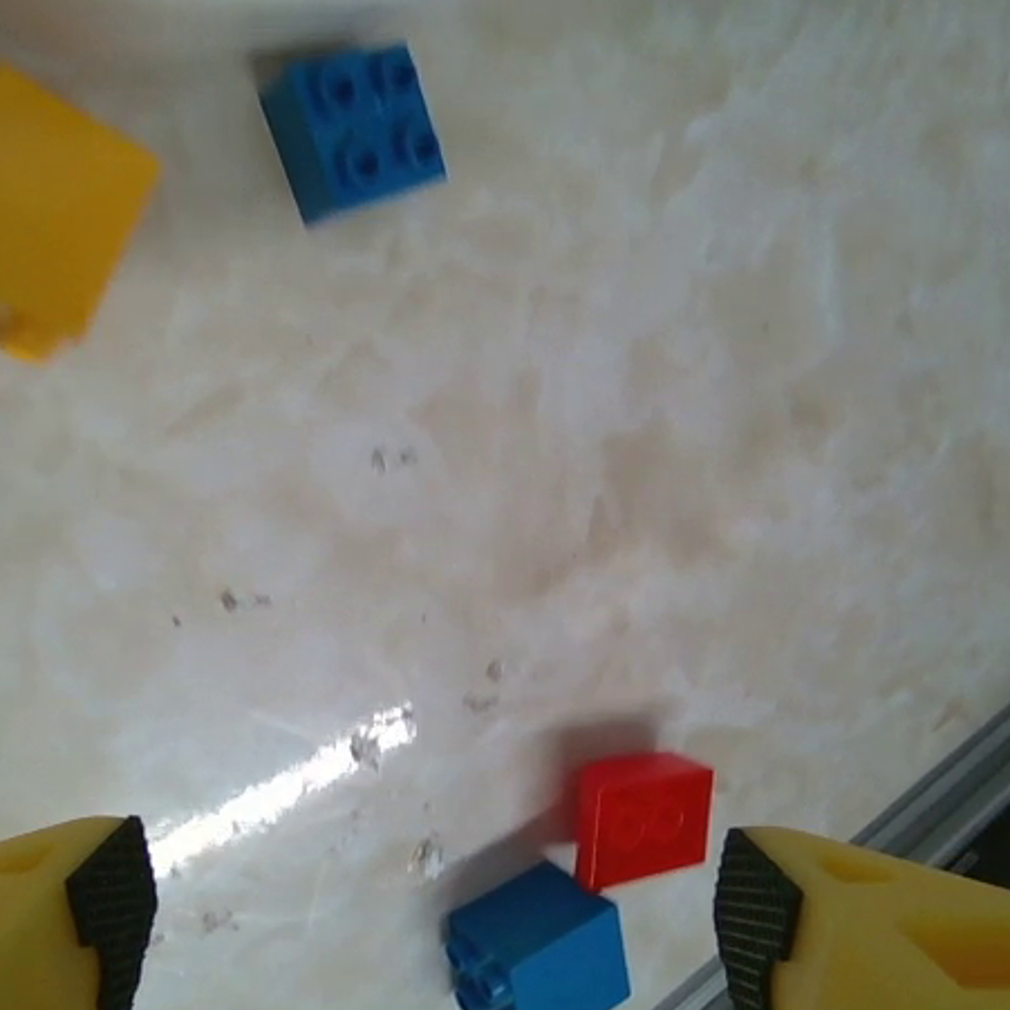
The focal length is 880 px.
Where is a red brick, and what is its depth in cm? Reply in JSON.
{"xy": [641, 818], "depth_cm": 26.2}
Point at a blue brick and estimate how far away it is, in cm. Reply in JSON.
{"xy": [538, 957], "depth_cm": 23.4}
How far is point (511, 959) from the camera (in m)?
0.234
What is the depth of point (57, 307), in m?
0.159
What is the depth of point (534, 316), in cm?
25.1
